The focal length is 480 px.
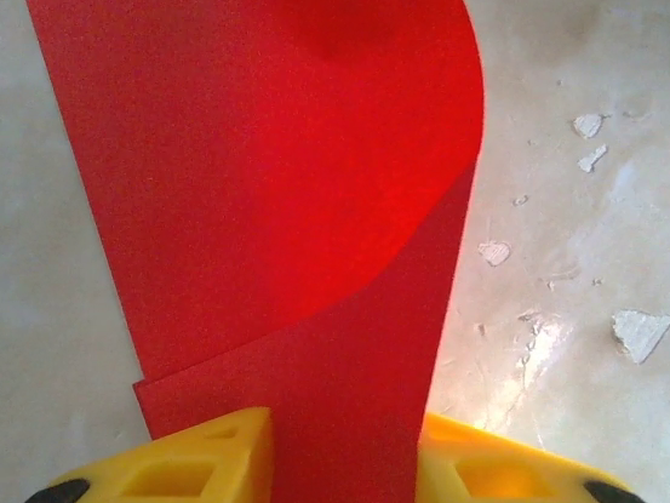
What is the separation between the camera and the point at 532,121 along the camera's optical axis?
13.0 centimetres

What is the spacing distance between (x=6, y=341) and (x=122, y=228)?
0.113 feet

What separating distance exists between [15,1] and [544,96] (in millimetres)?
140

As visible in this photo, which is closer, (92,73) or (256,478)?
(256,478)

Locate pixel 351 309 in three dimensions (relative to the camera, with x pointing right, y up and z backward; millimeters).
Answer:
(4, -14, -112)

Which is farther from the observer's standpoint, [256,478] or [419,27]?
[419,27]

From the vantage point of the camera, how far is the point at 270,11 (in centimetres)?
12.3

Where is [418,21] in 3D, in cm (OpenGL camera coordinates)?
(2.1, 5.8, -12.1)

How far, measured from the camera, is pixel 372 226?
4.60 inches

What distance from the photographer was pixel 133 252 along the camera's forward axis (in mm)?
109

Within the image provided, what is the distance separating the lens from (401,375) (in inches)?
4.27

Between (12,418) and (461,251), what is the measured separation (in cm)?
10.8

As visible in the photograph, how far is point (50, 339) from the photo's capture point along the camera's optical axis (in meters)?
0.103

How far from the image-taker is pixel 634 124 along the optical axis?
134mm

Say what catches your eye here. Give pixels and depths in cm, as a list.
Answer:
- red sheet (291, 194): 11.5 cm

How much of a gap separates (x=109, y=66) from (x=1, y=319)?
0.211 ft

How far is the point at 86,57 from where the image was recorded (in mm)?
116

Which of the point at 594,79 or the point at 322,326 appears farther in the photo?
the point at 594,79
